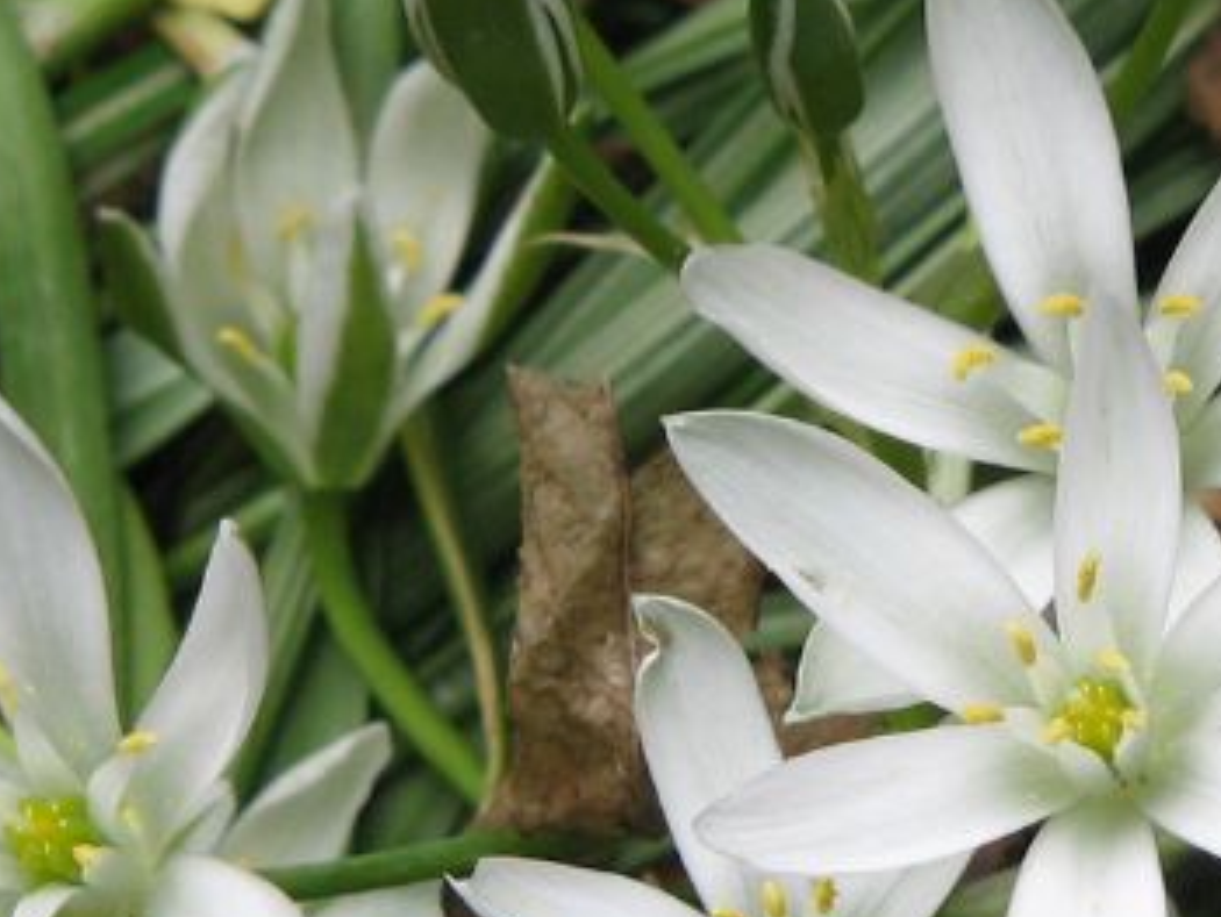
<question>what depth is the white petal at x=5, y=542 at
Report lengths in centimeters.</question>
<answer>19 cm</answer>
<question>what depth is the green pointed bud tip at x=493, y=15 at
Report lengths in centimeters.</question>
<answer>18 cm</answer>
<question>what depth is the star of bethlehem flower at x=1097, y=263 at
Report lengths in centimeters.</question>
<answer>19 cm</answer>
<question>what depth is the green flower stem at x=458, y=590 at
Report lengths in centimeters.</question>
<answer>22 cm</answer>
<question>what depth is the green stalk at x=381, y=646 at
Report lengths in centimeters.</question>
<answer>22 cm</answer>
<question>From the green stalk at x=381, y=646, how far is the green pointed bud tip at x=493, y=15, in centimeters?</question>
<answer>4 cm</answer>
